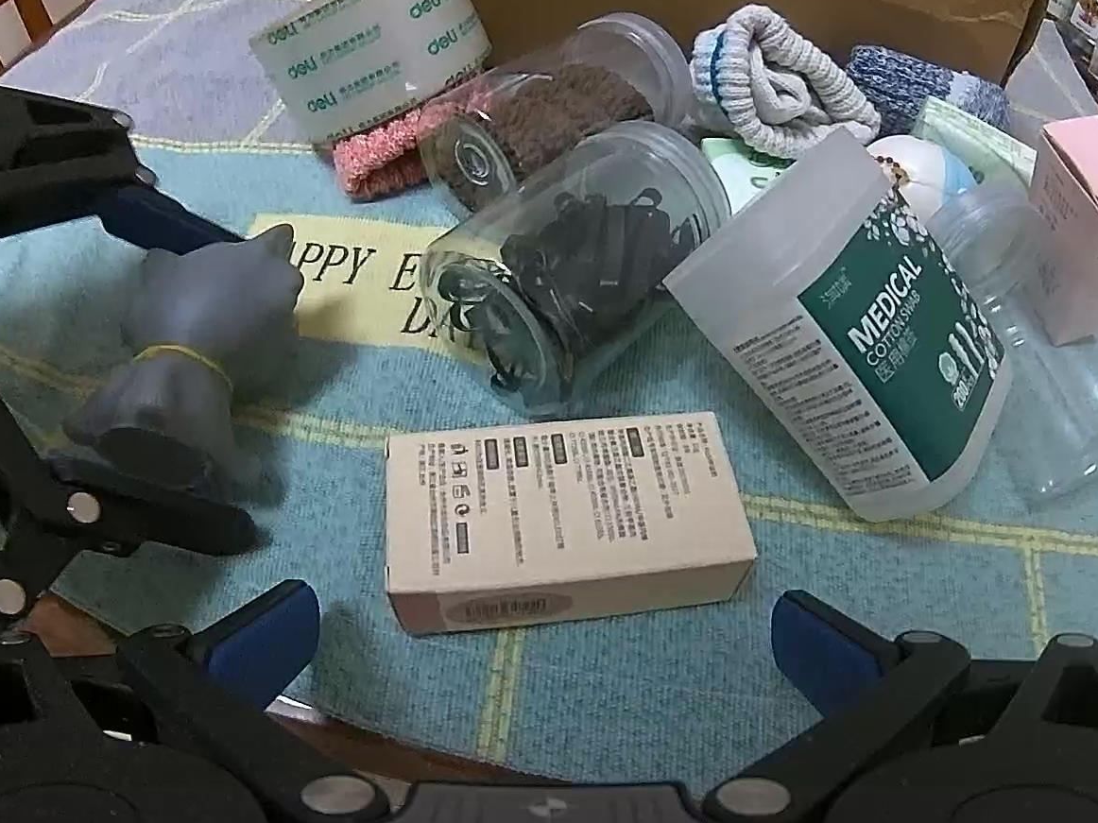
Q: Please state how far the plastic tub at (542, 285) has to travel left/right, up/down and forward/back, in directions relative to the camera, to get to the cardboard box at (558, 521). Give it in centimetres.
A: Right 0.3 cm, down 4.9 cm and back 1.5 cm
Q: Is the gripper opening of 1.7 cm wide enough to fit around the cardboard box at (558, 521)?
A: Nope
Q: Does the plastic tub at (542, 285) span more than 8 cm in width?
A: Nope
